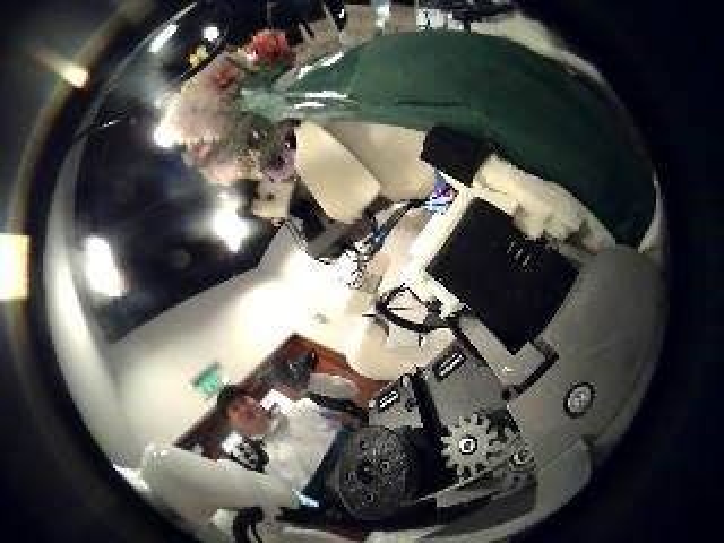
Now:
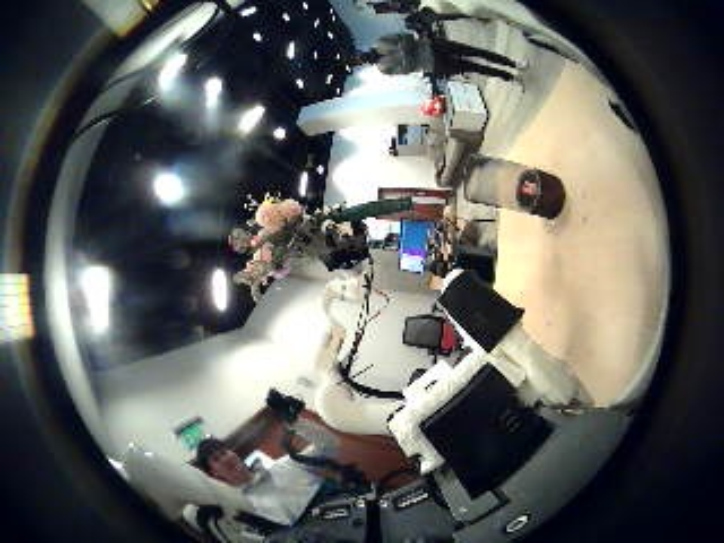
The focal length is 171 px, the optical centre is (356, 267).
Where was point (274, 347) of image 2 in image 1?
[287, 283]
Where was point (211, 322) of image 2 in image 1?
[223, 265]
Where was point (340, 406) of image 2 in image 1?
[375, 350]
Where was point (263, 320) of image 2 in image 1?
[274, 257]
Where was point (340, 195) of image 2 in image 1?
hidden
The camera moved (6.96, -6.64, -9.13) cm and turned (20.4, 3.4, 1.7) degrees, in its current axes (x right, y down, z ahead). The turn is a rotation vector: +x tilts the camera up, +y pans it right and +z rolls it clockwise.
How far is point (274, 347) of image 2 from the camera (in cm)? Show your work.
Same point in image 1: (287, 283)
Lens distortion: too large to triangulate
Depth ≈ 221.7 cm
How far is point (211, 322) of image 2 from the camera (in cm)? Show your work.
Same point in image 1: (223, 265)
Lens distortion: too large to triangulate
Depth ≈ 225.3 cm
